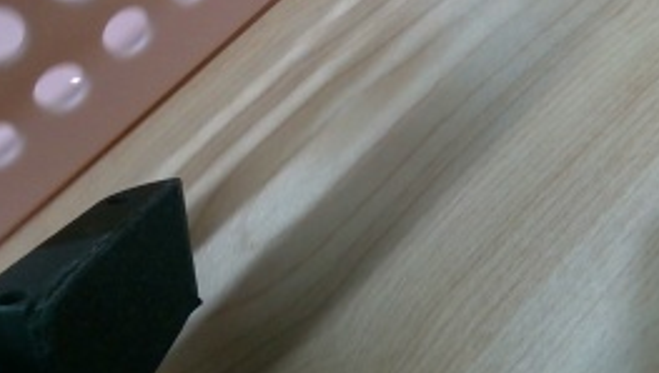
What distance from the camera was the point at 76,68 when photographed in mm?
102

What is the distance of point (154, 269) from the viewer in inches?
3.24

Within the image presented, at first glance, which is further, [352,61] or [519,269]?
[352,61]

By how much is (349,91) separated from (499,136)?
0.033m

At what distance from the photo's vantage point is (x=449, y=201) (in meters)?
0.105

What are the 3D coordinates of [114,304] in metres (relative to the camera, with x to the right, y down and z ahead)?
(-0.027, 0.015, 0.073)

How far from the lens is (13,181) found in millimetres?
111

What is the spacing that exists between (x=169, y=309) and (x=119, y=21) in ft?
0.170

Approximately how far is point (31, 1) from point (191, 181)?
1.69 inches

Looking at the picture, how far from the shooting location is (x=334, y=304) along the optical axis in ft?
0.339

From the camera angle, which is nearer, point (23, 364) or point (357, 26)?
point (23, 364)

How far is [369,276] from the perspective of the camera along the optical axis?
0.104m

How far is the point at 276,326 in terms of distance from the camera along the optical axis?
10.4cm

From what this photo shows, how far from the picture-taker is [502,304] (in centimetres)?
9.7

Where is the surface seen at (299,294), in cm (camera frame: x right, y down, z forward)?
(-0.5, 2.1, 10.5)

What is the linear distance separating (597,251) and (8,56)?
105 millimetres

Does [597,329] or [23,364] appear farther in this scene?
[597,329]

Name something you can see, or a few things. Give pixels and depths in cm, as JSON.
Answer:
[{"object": "pink basket", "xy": [18, 86], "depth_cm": 9.7}]
